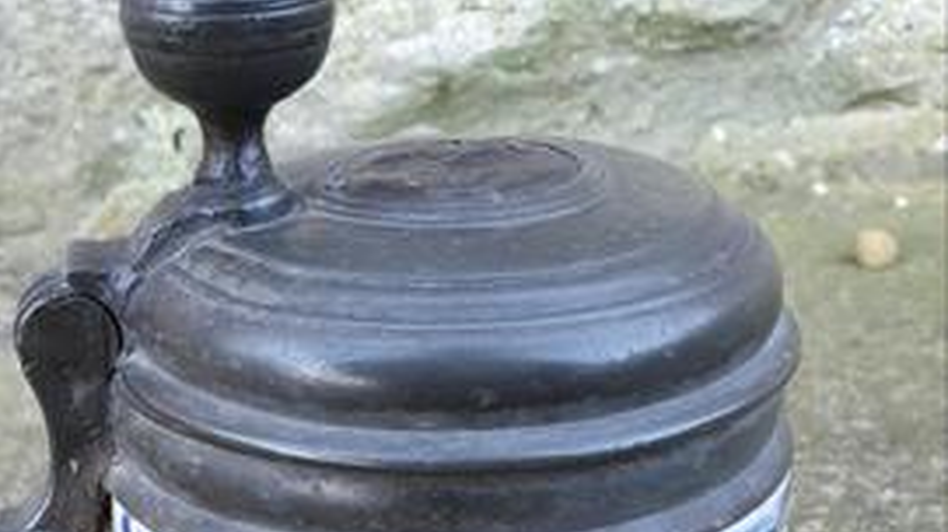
3D distance between point [299, 33] and the domed lid at [421, 316] ... 0.055 metres
depth of the domed lid at [421, 316] ... 0.478 metres
point [641, 316] depth value ... 0.482 metres
point [299, 33] depth estimate ... 0.498 metres
point [501, 435] z distance from camera ... 0.477 metres
